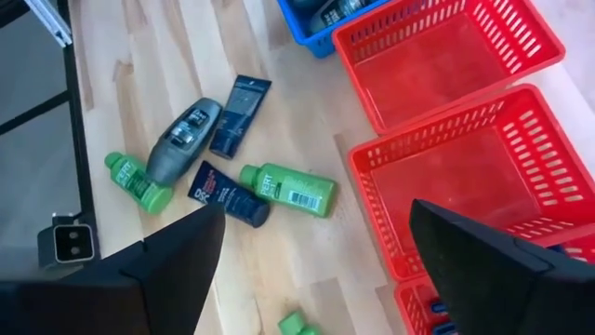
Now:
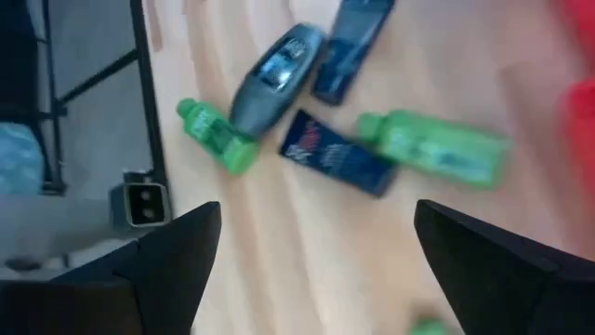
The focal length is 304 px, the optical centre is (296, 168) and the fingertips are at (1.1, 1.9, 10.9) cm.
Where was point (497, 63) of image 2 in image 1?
[333, 130]
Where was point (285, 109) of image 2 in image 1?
[192, 162]
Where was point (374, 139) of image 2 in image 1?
[252, 184]
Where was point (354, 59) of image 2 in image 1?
[241, 126]
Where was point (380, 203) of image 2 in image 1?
[259, 230]
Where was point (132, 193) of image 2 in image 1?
[59, 234]
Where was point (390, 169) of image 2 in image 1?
[262, 206]
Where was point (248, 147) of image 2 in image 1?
[163, 192]
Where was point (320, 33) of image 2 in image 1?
[218, 105]
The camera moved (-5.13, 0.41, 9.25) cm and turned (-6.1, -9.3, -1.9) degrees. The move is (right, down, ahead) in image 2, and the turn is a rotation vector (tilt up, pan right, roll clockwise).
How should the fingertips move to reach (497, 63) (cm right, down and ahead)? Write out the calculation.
In image 1: (333, 130)
Lens distortion: small
Without the rotation = (333, 130) rotated by (6.1, 9.3, 1.9) degrees = (388, 97)
Shift in x = 388 − 497 = -109 px
Pixels from centre = 388 − 296 = 92 px
Depth = (focal length × move right − pixels from centre × move ahead) ÷ shift = (304 × (-5.13) − 92 × 9.25) ÷ (-109) = (-1559.52 − 851) ÷ (-109) = -2410.52 ÷ (-109) = 22.1 cm
Right of the camera ≈ 14.9 cm
Down from the camera ≈ -7.7 cm
Offset = (right, down, depth) − fingertips = (14.9, -7.7, 22.1) − (1.1, 1.9, 10.9) = (13.8, -9.6, 11.2) cm
Between the fingers? no
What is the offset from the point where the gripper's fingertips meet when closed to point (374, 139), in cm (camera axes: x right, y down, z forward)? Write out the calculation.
In image 1: (252, 184)
Lens distortion: small
Without the rotation = (252, 184) rotated by (6.1, 9.3, 1.9) degrees = (302, 151)
Shift in x = 302 − 374 = -72 px
Pixels from centre = 302 − 296 = 6 px
Depth = (focal length × move right − pixels from centre × move ahead) ÷ shift = (304 × (-5.13) − 6 × 9.25) ÷ (-72) = (-1559.52 − 55.5) ÷ (-72) = -1615.02 ÷ (-72) = 22.4 cm
Right of the camera = (x − centre x) × depth ÷ focal length = (374 − 296) × 22.4 ÷ 304 = 5.7 cm
Down from the camera = (y − centre y) × depth ÷ focal length = (139 − 168) × 22.4 ÷ 304 = -2.1 cm
Offset = (right, down, depth) − fingertips = (5.7, -2.1, 22.4) − (1.1, 1.9, 10.9) = (4.6, -4.0, 11.5) cm
Between the fingers? no
